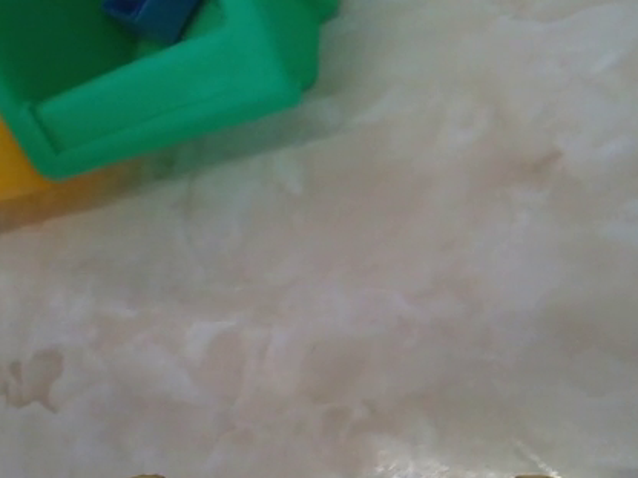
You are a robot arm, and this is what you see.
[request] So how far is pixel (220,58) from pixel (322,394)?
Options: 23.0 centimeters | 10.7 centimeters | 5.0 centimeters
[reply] 10.7 centimeters
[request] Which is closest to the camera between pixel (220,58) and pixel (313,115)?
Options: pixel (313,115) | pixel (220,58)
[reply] pixel (220,58)
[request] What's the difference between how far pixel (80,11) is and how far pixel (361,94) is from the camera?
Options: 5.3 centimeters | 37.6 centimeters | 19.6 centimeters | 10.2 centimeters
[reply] 5.3 centimeters
